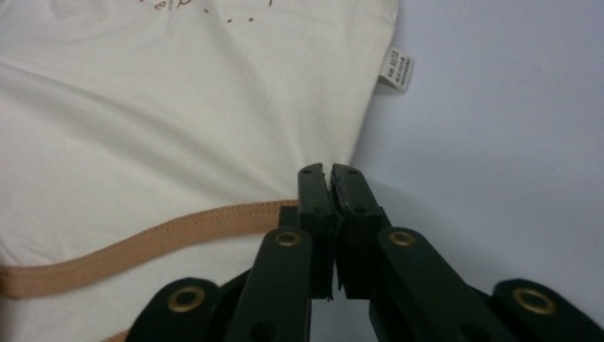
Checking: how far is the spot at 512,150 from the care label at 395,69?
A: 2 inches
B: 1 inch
A: 2 inches
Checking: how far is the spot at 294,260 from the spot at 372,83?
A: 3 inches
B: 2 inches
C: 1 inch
A: 3 inches
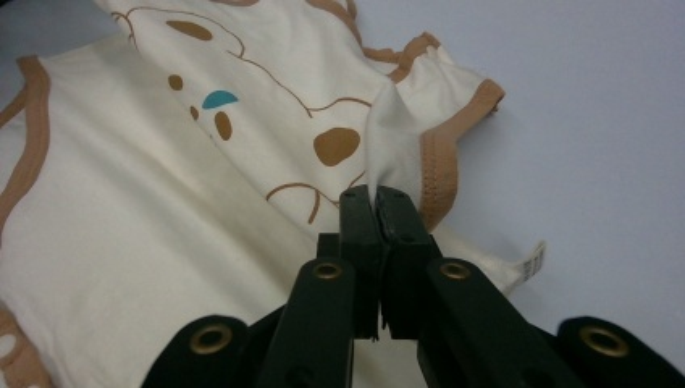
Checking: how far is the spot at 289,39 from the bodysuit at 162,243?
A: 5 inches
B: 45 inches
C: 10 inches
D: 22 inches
A: 5 inches
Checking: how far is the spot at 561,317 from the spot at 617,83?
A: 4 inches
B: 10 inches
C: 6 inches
C: 6 inches
